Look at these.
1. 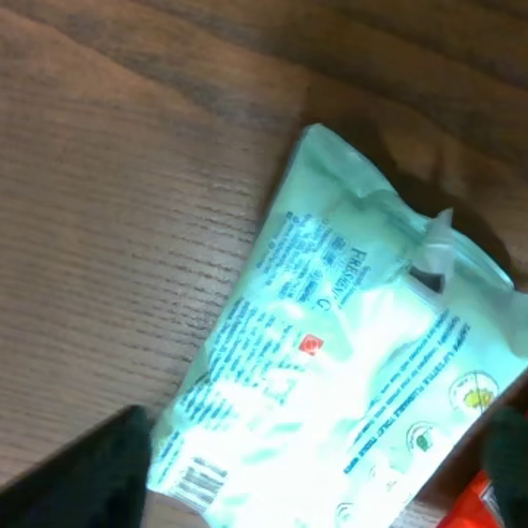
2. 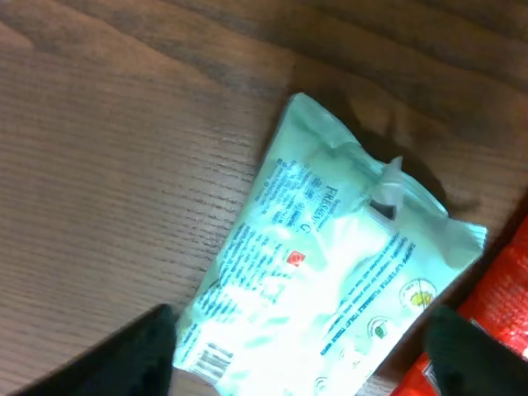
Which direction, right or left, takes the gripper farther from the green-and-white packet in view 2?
left
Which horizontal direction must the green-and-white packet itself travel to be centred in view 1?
left
